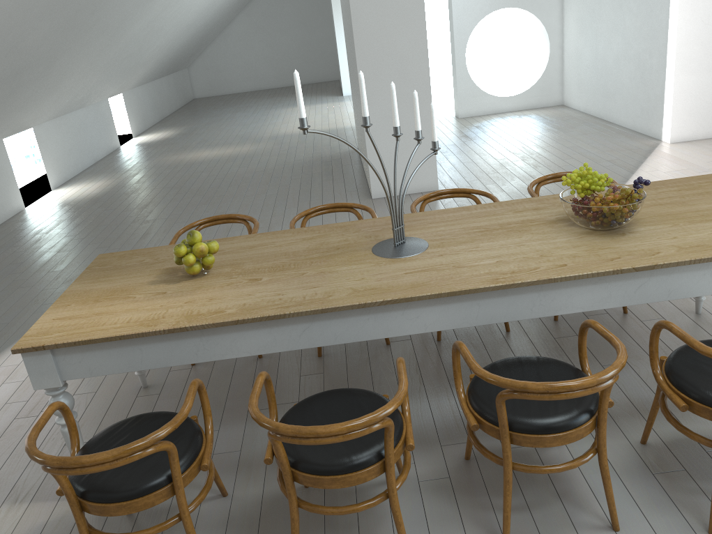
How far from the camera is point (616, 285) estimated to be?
245 centimetres

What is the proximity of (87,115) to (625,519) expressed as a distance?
1034cm

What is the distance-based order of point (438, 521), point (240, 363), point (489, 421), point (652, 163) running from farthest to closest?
1. point (652, 163)
2. point (240, 363)
3. point (438, 521)
4. point (489, 421)

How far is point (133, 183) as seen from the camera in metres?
8.53

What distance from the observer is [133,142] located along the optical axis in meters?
12.0

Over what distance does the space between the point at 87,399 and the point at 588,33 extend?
327 inches

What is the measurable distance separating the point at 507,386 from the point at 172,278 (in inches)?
64.6

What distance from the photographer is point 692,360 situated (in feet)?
7.55

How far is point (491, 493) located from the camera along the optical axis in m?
2.48

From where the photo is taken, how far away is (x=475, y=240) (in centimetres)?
283

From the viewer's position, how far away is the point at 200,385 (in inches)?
88.7

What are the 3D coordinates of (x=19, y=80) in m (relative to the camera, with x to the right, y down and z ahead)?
(-3.47, -1.92, 6.32)

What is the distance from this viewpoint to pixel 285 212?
20.9 ft

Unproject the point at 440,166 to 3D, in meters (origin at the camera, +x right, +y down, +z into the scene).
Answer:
(1.01, -1.21, 7.38)

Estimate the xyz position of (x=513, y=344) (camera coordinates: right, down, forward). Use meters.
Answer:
(0.89, 0.43, 3.49)

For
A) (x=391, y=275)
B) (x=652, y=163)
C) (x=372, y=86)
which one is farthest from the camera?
(x=652, y=163)

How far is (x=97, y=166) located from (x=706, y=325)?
366 inches

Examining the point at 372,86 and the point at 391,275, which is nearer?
the point at 391,275

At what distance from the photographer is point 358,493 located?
2.57m

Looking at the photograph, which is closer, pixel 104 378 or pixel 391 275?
pixel 391 275

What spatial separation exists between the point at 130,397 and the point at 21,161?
66.1 ft

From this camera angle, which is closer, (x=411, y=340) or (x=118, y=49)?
(x=411, y=340)

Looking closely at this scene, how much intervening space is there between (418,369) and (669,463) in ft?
4.20
